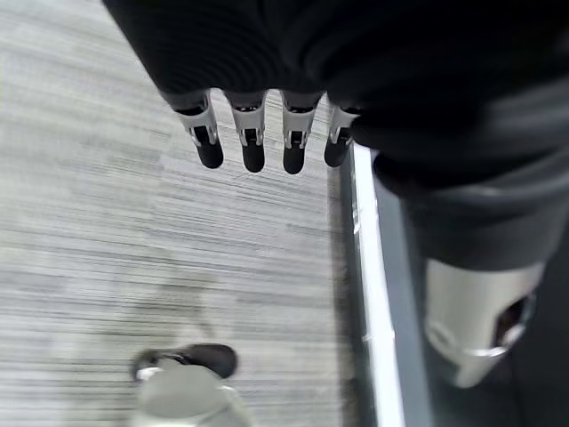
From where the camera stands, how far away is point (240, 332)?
589 millimetres

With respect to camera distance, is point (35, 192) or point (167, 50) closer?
point (167, 50)

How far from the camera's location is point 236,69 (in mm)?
74

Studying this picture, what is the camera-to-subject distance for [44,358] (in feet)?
1.557

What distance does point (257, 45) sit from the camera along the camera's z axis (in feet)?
0.211

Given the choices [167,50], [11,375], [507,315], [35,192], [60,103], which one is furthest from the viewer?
[60,103]

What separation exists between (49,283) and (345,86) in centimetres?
65.0

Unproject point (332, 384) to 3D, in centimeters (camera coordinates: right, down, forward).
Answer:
(9.2, 34.4, 61.6)

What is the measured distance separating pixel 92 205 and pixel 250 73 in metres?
0.635

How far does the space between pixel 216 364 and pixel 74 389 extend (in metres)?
0.237

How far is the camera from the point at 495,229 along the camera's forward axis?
6.5 centimetres

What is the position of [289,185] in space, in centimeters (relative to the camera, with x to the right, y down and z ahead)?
(-0.3, -11.6, 74.2)

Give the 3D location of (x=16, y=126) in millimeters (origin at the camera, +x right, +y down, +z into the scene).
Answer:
(-567, -211, 572)

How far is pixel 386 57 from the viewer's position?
49mm

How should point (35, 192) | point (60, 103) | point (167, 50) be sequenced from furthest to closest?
point (60, 103)
point (35, 192)
point (167, 50)

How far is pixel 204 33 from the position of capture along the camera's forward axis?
0.206 feet

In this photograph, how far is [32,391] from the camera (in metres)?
0.456

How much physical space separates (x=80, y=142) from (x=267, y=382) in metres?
0.648

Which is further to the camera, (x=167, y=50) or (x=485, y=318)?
(x=485, y=318)

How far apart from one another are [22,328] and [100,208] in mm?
246

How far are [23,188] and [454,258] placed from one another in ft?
2.420

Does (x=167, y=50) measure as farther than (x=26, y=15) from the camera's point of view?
No

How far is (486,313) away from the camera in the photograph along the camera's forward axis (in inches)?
3.69
